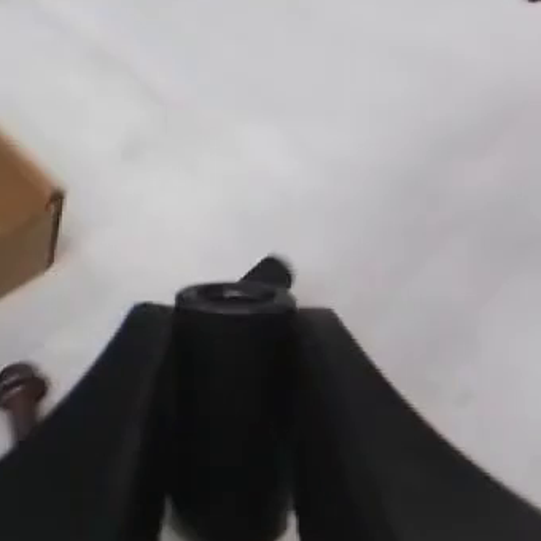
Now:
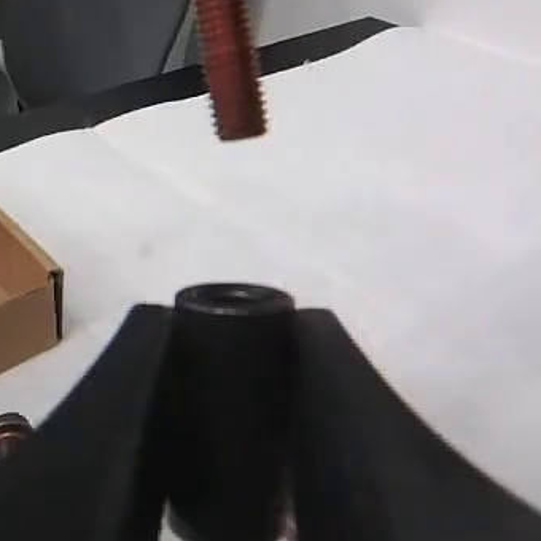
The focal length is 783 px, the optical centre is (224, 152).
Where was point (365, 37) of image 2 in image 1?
out of view
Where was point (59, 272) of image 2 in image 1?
[58, 197]
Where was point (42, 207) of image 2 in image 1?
out of view
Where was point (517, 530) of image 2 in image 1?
on the gripper
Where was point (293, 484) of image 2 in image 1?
on the gripper
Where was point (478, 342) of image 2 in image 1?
[476, 264]
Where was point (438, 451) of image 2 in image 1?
on the gripper
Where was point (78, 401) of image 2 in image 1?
on the gripper
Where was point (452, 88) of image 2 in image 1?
out of view
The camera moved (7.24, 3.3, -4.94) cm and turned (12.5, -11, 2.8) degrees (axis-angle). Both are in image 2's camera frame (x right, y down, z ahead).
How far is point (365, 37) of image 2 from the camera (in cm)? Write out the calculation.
Match in image 1: out of view, so can't triangulate
Estimated depth ~ 76.9 cm
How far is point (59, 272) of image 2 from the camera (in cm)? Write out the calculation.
Match in image 1: (58, 197)
Lens distortion: small
Corrected for the turn = (58, 197) rotated by (-12.5, 11, -2.8) degrees = (215, 376)
Disparity in x = 215 - 59 = 156 px
Pixels from centre = 215 - 224 = -9 px
Depth = (focal length * move right - pixels from centre * move ahead) / disparity = (783 * 7.24 - (-9) * (-4.94)) / 156 = (5668.92 - 44.46) / 156 = 5624.46 / 156 = 36.1 cm
